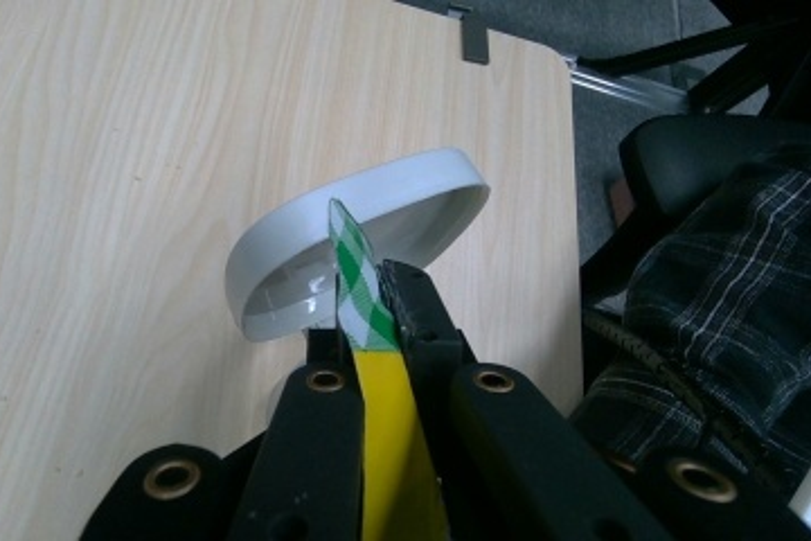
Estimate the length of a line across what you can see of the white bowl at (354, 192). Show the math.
True size ≈ 7.1 cm
Opposite edges: (233, 313), (469, 160)
Size in pixels = √((469 - 233)² + (313 - 160)²) = 281 px
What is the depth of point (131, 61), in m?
0.313
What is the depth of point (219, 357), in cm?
26.6
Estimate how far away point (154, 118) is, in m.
0.304
